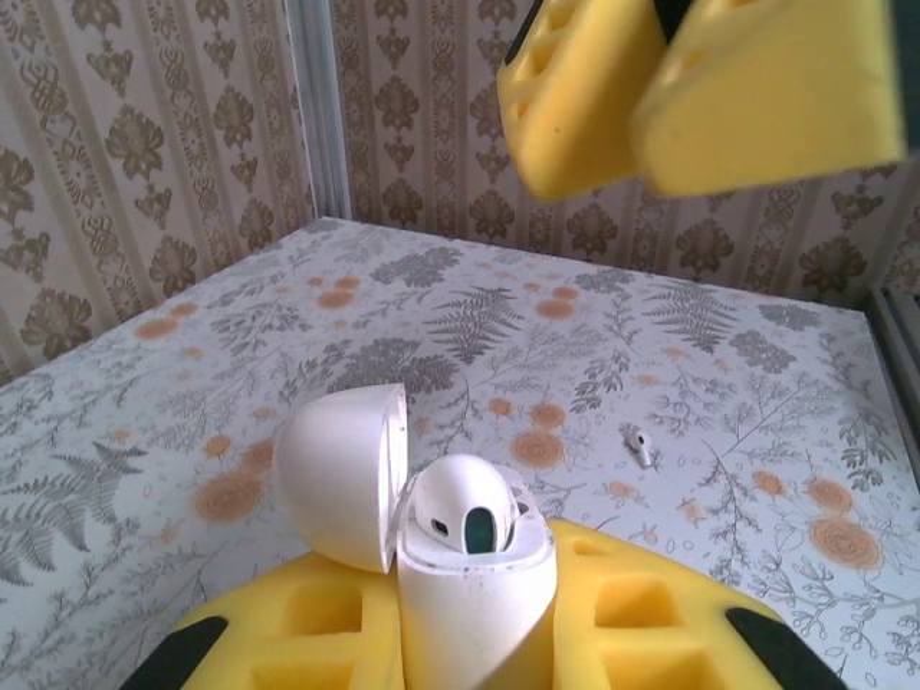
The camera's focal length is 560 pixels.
Q1. what is distance between the lid at (339, 470) and the earbud at (465, 503)
Give it in centimeters. Reply in plain English.
A1. Straight-line distance, the lid at (339, 470) to the earbud at (465, 503): 1.5 cm.

Q2. I'm wondering whether the earbud at (465, 503) is less wide than 3 cm. (yes/no)
A2. yes

Q3. Checking: how far is the earbud at (465, 503) from my camera right now (centimeters)? Use a full sentence.
A3. From the lens, the earbud at (465, 503) is about 6.8 cm away.

